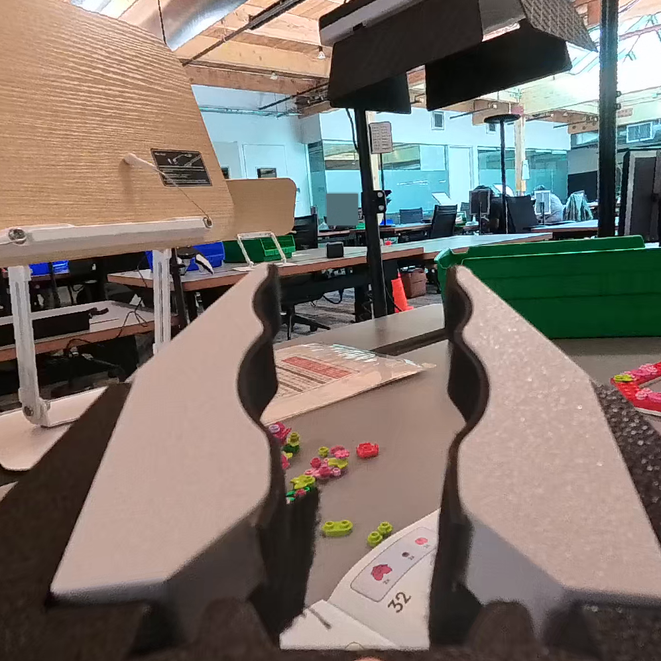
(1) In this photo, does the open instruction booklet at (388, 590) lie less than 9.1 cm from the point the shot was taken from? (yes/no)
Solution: No.
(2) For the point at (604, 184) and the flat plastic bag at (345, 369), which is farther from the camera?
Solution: The point at (604, 184).
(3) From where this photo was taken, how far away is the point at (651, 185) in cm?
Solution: Roughly 173.2 cm.
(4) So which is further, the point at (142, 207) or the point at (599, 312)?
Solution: The point at (599, 312).
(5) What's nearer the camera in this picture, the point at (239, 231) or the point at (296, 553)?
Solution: The point at (296, 553).
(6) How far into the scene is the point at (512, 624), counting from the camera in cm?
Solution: Roughly 5.7 cm.
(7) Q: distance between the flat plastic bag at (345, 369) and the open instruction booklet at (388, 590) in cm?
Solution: Roughly 34.8 cm.
